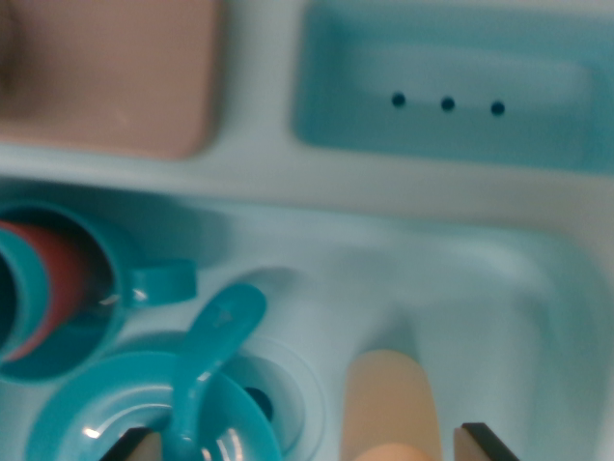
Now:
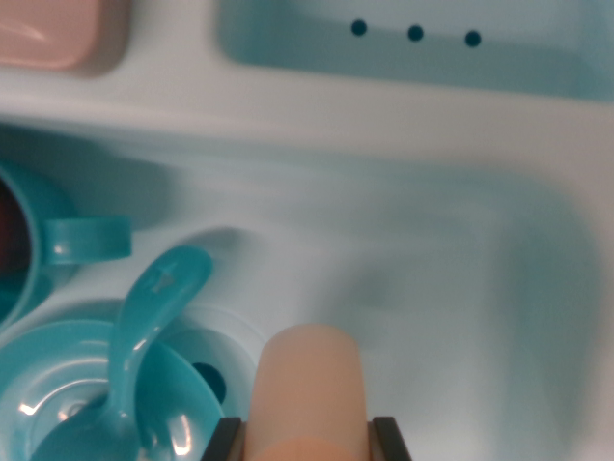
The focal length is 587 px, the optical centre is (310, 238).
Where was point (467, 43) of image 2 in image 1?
[493, 112]
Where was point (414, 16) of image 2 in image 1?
[446, 89]
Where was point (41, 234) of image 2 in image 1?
[125, 282]
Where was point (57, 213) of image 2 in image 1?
[133, 260]
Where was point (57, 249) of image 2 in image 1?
[138, 295]
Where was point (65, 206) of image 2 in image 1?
[135, 251]
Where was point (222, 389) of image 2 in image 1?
[270, 411]
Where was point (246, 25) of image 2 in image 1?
[308, 105]
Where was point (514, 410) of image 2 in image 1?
[532, 429]
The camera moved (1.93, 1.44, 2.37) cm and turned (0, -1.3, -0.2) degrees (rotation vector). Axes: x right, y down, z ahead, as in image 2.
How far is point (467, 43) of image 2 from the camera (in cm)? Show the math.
Same point in image 1: (493, 112)
Lens distortion: small
Without the rotation = (493, 112) rotated by (0, 1.3, 0.2) degrees = (508, 112)
Shift in y = 112 - 43 = 69 px
Pixels from centre = 112 - 238 = -126 px
Depth = (focal length · move down - pixels from centre · move ahead) / shift = (587 · 1.44 - (-126) · 2.37) / 69 = (845.28 - (-298.62)) / 69 = 1143.9 / 69 = 16.6 cm
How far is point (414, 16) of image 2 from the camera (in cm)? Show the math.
Same point in image 1: (446, 89)
Lens distortion: small
Without the rotation = (446, 89) rotated by (0, 1.3, 0.2) degrees = (461, 89)
Shift in y = 89 - 16 = 73 px
Pixels from centre = 89 - 238 = -149 px
Depth = (focal length · move down - pixels from centre · move ahead) / shift = (587 · 1.44 - (-149) · 2.37) / 73 = (845.28 - (-353.13)) / 73 = 1198.41 / 73 = 16.4 cm
